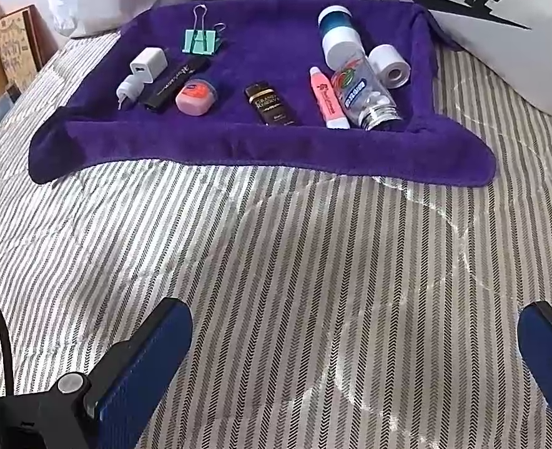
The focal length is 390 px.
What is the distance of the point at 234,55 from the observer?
370mm

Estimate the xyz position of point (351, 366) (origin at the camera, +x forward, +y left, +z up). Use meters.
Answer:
(0.202, -0.040, -0.080)

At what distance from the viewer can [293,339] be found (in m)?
0.217

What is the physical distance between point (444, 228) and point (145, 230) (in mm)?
213

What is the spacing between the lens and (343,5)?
35.1cm

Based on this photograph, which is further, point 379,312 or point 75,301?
point 75,301

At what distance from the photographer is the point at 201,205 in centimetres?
28.0

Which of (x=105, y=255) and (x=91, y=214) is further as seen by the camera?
(x=91, y=214)

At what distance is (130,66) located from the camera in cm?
36.1

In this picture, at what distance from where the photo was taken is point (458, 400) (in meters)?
0.179

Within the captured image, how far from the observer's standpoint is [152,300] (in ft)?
0.807

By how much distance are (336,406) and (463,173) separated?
6.86 inches

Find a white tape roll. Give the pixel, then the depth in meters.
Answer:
(389, 64), 0.287 meters

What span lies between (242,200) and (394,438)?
186 millimetres

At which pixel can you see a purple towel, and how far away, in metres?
(236,141), 0.270 metres

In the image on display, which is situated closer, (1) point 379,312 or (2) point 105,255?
(1) point 379,312

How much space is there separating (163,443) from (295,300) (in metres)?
0.123

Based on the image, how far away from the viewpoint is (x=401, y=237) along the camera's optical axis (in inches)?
9.42

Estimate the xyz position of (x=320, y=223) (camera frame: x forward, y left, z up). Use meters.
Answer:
(0.256, -0.029, 0.000)
